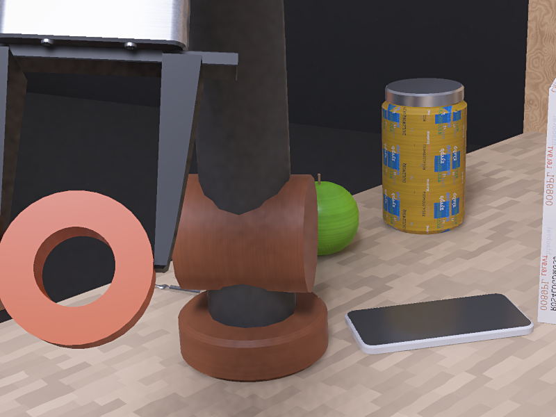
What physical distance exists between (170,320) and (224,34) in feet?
0.922

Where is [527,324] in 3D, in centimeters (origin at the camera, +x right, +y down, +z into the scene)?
(20.2, 9.3, 76.7)

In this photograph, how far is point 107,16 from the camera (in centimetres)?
39.1

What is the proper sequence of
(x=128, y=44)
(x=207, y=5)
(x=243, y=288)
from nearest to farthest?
(x=128, y=44), (x=207, y=5), (x=243, y=288)

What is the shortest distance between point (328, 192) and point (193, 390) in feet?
0.930

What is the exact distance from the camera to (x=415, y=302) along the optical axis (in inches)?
32.82

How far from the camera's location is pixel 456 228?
1002 mm

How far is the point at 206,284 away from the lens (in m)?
0.717

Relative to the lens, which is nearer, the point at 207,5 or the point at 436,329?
the point at 207,5

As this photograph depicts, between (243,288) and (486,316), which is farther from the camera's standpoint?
(486,316)

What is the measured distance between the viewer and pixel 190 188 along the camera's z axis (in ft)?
2.335

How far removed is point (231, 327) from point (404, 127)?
328mm

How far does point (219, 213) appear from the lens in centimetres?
69.5

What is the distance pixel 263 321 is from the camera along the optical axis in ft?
2.369

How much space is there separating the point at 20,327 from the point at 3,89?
18.84 inches

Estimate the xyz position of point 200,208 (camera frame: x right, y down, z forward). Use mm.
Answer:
(-57, 0, 699)

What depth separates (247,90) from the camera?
2.176 ft

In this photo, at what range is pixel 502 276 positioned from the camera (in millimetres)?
877

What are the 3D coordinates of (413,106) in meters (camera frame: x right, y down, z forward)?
(0.134, -0.101, 0.945)

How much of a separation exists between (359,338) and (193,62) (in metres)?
0.418

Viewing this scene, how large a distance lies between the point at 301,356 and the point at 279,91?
20.0 centimetres

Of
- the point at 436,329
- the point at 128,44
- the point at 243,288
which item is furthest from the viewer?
the point at 436,329

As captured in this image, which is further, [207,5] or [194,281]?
[194,281]
